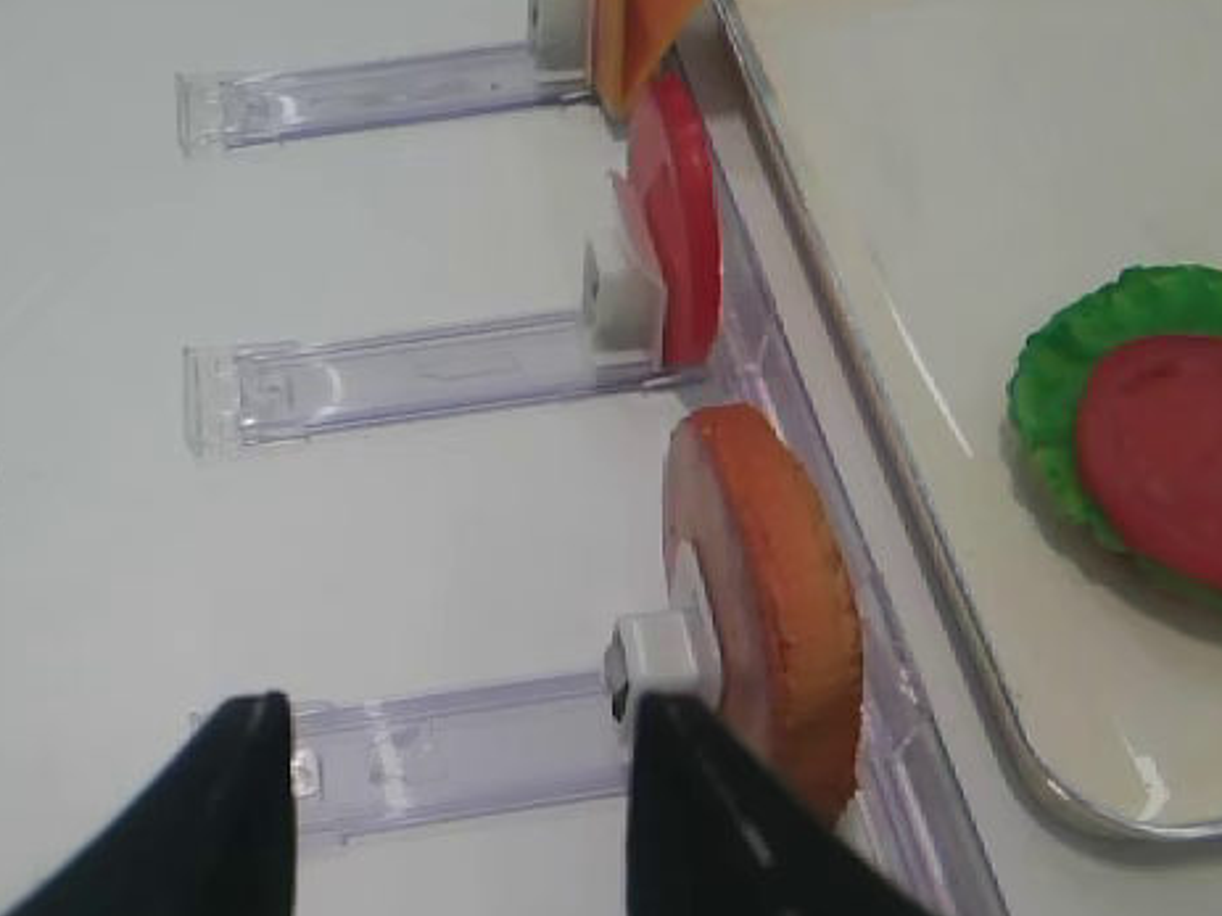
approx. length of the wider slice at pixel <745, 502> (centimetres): 8.7
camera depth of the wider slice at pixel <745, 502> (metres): 0.256
